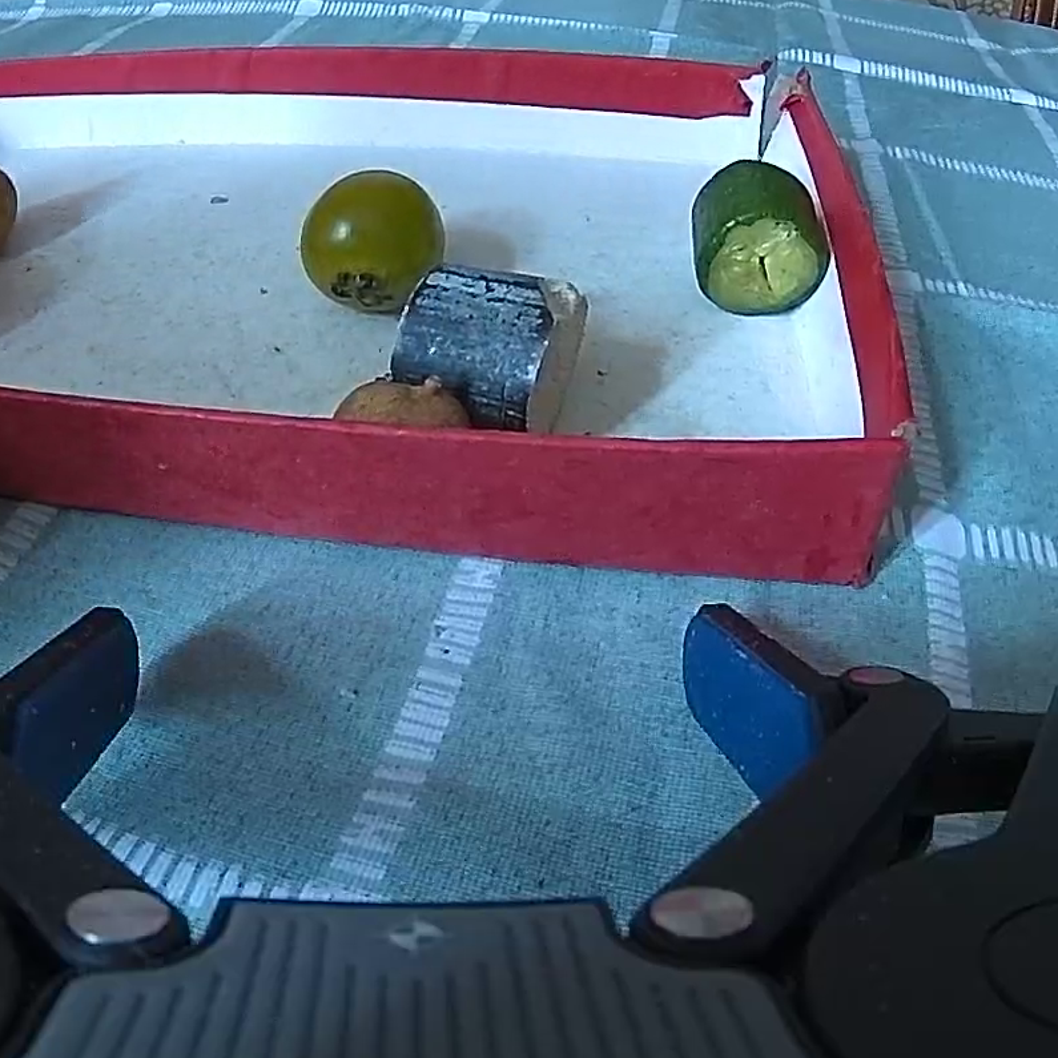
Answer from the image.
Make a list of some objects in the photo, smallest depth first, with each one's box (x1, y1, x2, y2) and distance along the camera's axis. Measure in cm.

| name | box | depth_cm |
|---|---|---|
| small brown fruit | [333, 378, 471, 429] | 17.9 |
| cut green cucumber | [692, 160, 830, 315] | 22.5 |
| green round fruit | [299, 169, 444, 314] | 23.0 |

